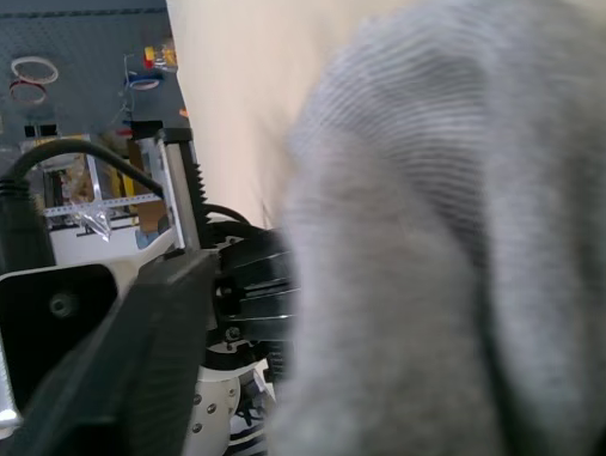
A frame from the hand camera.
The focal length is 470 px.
What's the camera's distance to the surface at (25, 255)?

around 14.4 cm

Is the surface at (153, 347) more distant from the camera than 10 cm?

no

Do you think the surface at (185, 231) or the surface at (420, 455) is closer to the camera?

the surface at (420, 455)

Report the depth value at the surface at (349, 128).

around 8.0 cm

